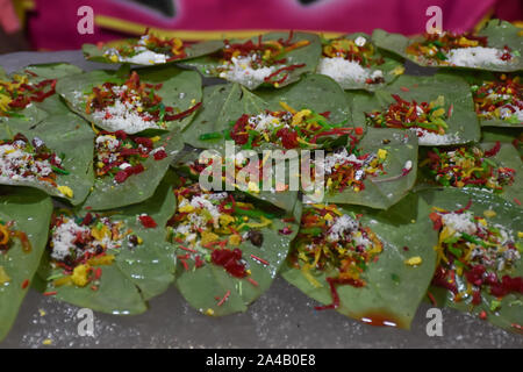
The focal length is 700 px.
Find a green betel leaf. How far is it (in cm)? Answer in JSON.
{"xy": [272, 116], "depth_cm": 54.1}
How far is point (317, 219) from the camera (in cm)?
48.7
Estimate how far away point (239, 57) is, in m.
0.606
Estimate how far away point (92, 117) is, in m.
0.542
